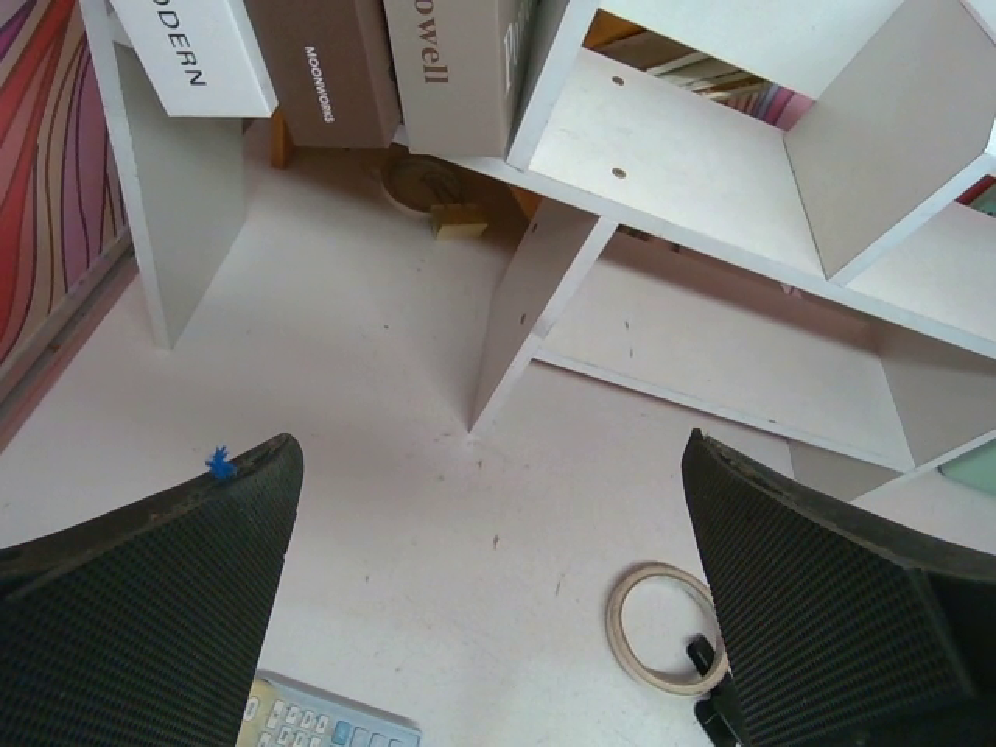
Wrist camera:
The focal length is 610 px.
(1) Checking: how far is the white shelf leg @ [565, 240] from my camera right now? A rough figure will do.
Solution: 15 in
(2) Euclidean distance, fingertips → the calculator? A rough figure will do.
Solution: 11 in
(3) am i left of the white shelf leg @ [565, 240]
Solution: Yes
